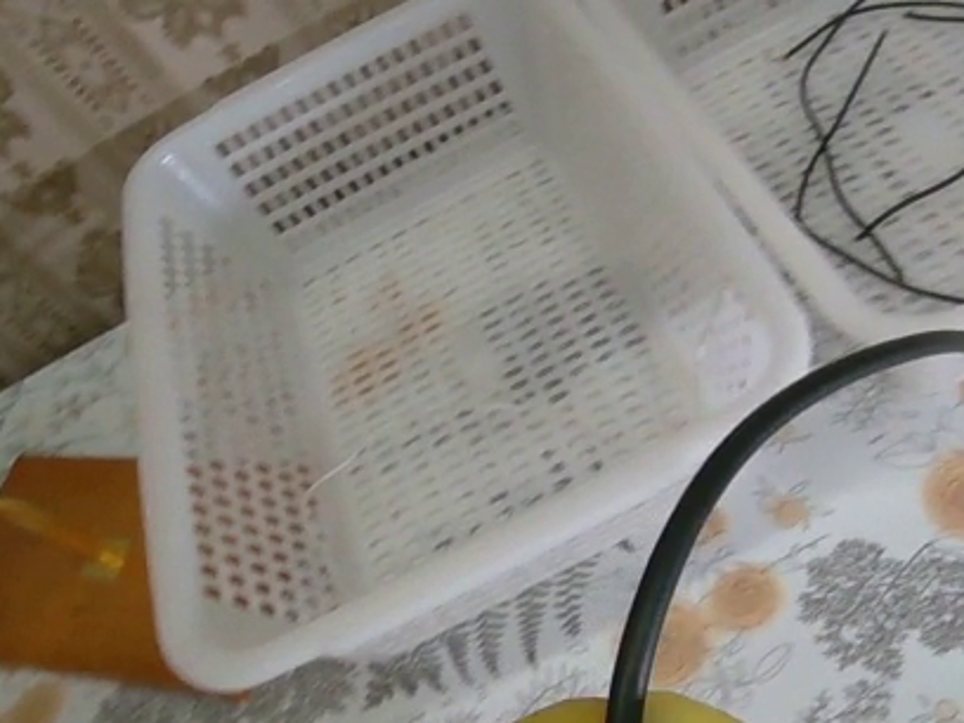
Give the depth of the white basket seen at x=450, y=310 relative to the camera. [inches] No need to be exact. 21
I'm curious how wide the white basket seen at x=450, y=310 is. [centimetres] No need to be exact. 27
